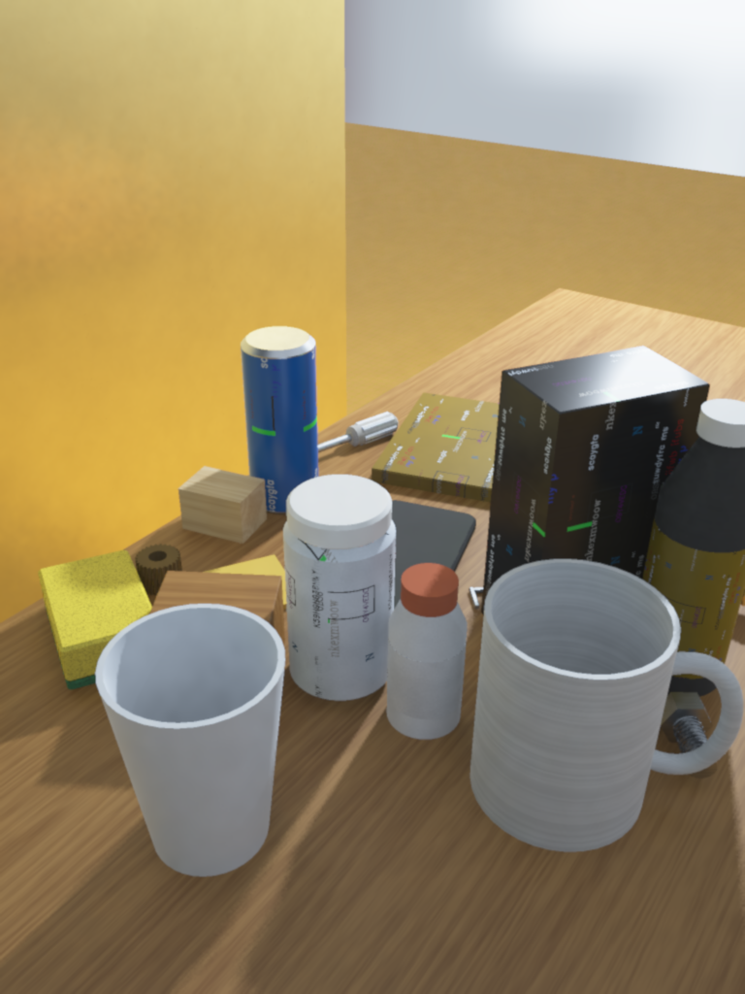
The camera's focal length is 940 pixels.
**Question:** Need depth of the can near (280,411) from the camera. [mm] Tell me briefly.
**Answer:** Measured from the camera, the can near (280,411) is 669mm away.

**Question:** The mug near (576,727) closer than the bottle near (703,539)? Yes or no?
**Answer:** Yes

**Question:** Work out how far point (688,501) is from the camera's viewpoint. [mm] Tell me briefly.
**Answer:** The distance from the camera to point (688,501) is 495mm.

**Question:** the depth at the jar near (339,585)? [mm] Tell me briefly.
**Answer:** The jar near (339,585) is at a depth of 496mm.

**Question:** Straight-line distance, the jar near (339,585) to the can near (280,411)? [mm] Tell me briefly.
**Answer:** Straight-line distance, the jar near (339,585) to the can near (280,411): 209mm.

